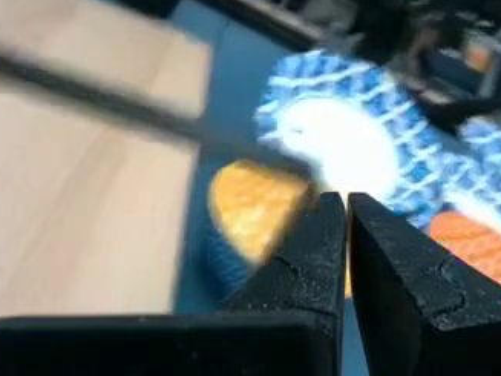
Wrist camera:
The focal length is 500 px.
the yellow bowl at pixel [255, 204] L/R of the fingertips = left
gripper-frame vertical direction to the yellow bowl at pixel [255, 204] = down
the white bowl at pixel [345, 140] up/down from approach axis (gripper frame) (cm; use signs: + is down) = 12.2
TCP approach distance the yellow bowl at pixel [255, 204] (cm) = 21.7
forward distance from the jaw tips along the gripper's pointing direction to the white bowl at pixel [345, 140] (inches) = 14.2
